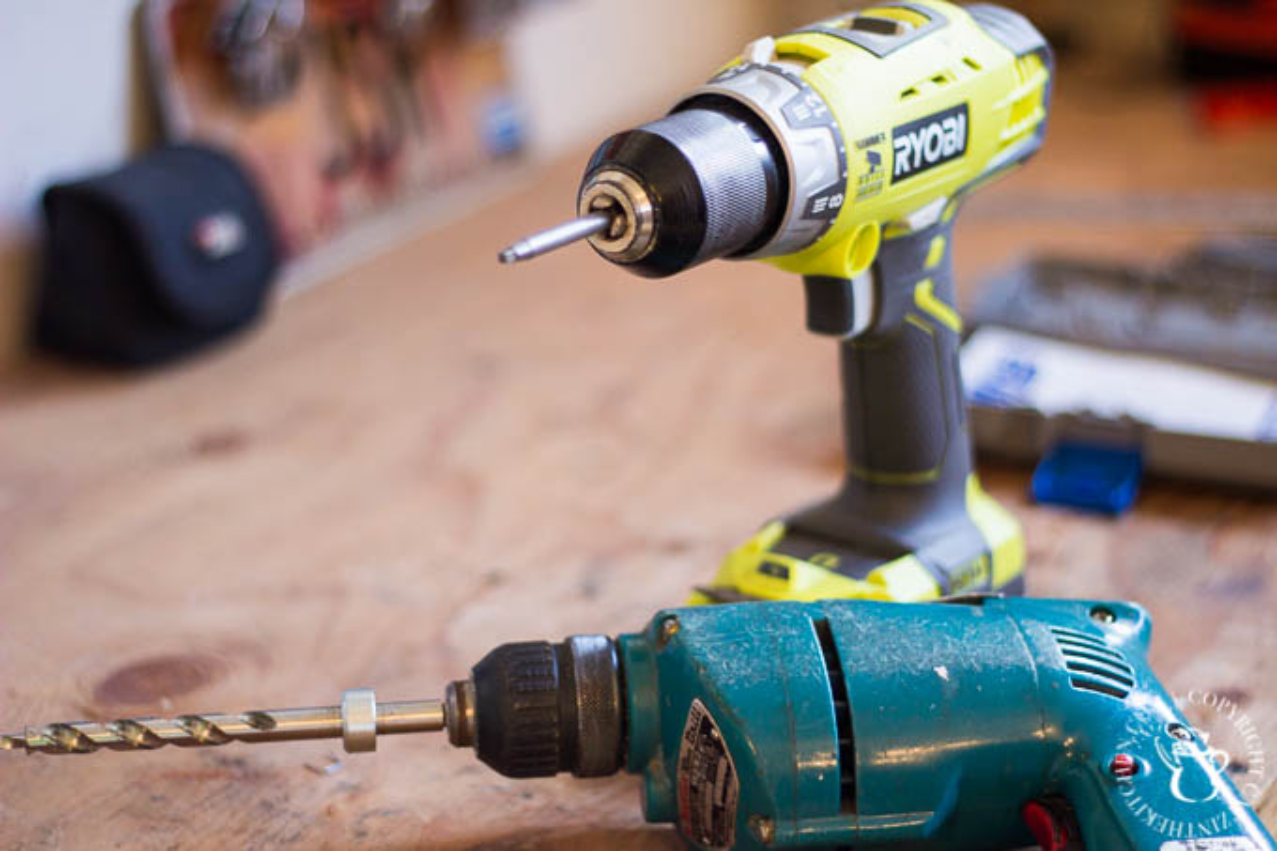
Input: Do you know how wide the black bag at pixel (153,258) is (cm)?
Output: ~13.5 cm
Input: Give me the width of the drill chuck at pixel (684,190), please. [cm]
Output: ~4.8 cm
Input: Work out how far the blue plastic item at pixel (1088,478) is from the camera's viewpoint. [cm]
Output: ~99.9 cm
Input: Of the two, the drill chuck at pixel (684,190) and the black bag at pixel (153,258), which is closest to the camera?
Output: the drill chuck
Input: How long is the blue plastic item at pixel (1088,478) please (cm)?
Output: ~4.7 cm
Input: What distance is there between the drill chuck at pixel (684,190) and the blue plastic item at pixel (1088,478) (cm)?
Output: ~34.2 cm
